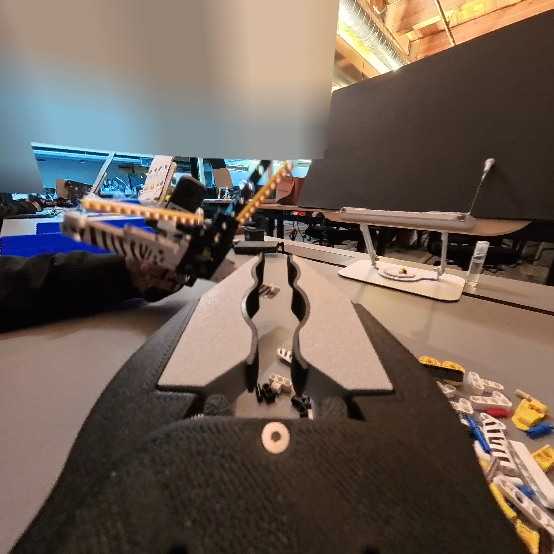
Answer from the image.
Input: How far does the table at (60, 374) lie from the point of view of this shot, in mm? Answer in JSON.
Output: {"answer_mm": 234}
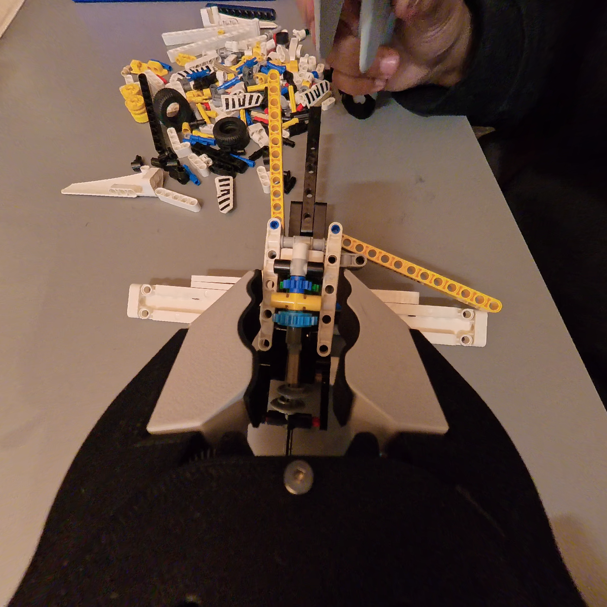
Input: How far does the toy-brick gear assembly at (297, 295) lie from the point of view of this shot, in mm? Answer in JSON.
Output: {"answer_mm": 123}
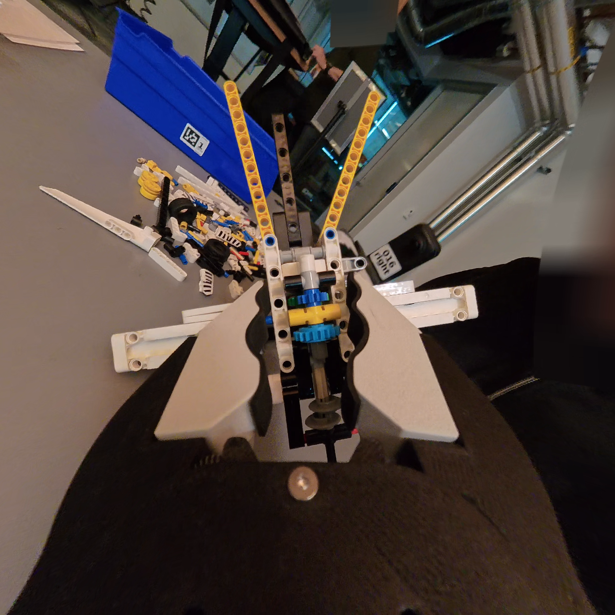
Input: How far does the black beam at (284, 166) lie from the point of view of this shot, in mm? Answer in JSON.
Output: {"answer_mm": 153}
